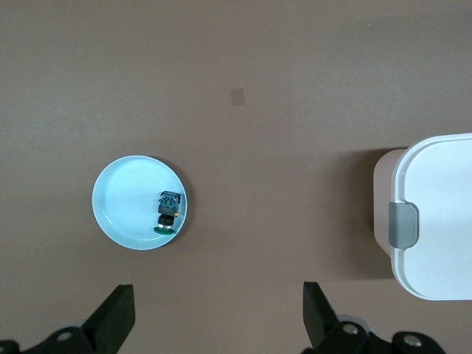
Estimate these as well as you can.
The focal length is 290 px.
How far is the box at (435, 213) displaced sideways from the gripper fingers? Reply in plain English.
Answer: Roughly 27.7 cm to the right for the box at (435, 213).
What's the range from the camera to the box at (435, 213)? Reply in plain English.
Answer: Around 38.4 cm.
